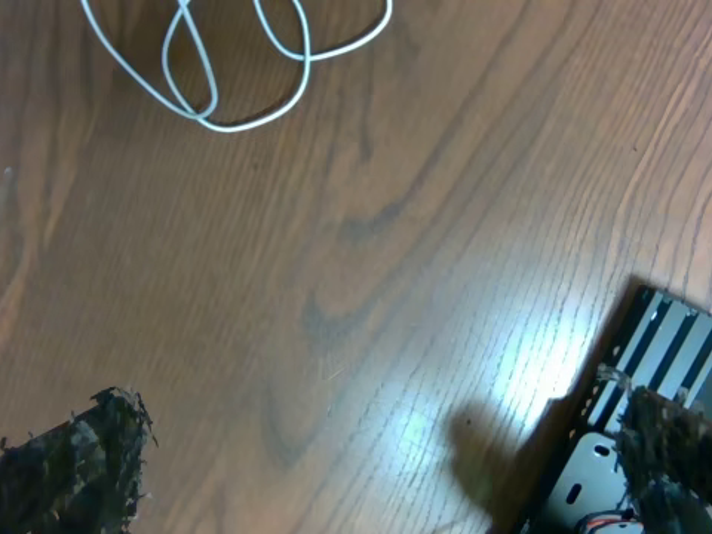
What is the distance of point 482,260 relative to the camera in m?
0.334

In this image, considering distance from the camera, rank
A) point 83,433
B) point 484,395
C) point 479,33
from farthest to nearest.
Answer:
1. point 484,395
2. point 479,33
3. point 83,433

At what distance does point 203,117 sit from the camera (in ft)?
1.072

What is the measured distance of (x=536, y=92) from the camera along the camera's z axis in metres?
0.320

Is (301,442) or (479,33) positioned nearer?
(479,33)

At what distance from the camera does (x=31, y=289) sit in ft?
1.135

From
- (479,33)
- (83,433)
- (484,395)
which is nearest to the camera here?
(83,433)

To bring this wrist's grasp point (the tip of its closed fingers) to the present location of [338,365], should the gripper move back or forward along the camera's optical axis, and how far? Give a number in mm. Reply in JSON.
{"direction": "forward", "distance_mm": 250}

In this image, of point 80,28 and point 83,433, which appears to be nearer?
point 83,433

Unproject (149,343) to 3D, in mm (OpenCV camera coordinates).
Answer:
(-148, 55, 347)

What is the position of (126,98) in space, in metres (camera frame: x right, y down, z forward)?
(-0.155, -0.114, 0.328)

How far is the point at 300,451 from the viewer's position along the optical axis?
0.353m

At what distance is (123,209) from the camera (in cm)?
33.7

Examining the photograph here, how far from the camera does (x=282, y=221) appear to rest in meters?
0.334

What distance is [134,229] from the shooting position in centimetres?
33.9

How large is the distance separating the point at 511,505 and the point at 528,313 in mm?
145

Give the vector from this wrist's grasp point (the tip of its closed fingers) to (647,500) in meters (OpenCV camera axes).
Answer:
(0.050, 0.007, -0.011)

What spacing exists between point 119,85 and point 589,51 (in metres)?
0.318

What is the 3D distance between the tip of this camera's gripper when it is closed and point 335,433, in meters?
0.271

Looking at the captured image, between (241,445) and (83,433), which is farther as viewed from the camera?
(241,445)

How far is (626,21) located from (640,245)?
0.496 feet

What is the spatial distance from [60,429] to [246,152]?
0.272 metres

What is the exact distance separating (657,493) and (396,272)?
25.8 cm

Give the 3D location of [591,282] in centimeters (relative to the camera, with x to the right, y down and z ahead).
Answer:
(16.6, 1.1, 33.4)

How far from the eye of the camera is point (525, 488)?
0.352 metres

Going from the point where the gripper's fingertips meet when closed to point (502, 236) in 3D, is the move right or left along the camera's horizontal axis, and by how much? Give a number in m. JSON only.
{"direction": "right", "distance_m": 0.099}

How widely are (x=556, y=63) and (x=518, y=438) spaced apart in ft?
0.868
